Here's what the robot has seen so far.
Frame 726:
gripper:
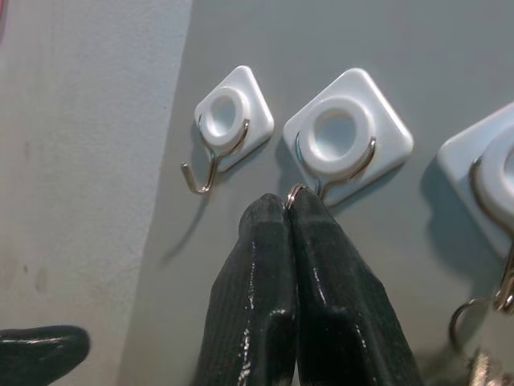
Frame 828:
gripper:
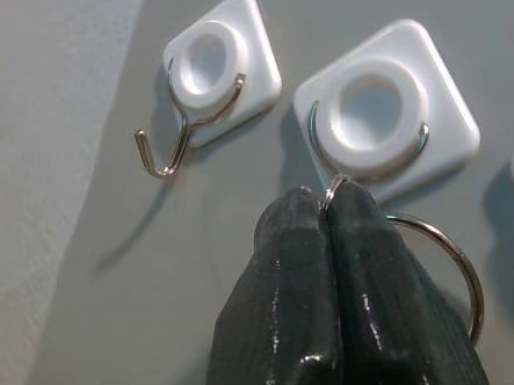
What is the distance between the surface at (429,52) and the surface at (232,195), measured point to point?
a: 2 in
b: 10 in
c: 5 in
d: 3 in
d
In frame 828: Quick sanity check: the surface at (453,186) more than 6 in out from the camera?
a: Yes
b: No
b
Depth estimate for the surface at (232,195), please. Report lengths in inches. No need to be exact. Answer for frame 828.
6 in
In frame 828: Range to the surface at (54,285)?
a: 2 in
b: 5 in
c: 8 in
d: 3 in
c
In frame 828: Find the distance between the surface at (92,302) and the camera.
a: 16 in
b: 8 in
b
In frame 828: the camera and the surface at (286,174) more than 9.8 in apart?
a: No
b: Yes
a
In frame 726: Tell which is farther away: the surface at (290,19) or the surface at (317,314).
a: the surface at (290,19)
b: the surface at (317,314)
a
